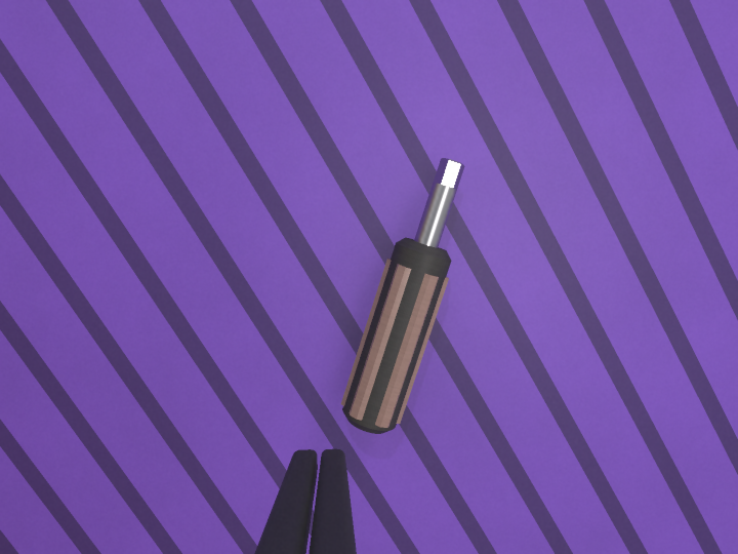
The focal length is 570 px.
Give me the depth of the screwdriver at column 402, row 315. (in centimeters) 21.6
How far from the camera would you say point column 262, row 362 is (centimeters)? 24.1
depth of point column 692, row 447
(in centimeters) 25.6
Depth estimate for point column 595, row 198, please. (in centimeters) 23.6
I want to know how far point column 114, row 194 is from the camera. (in centimeters) 22.7
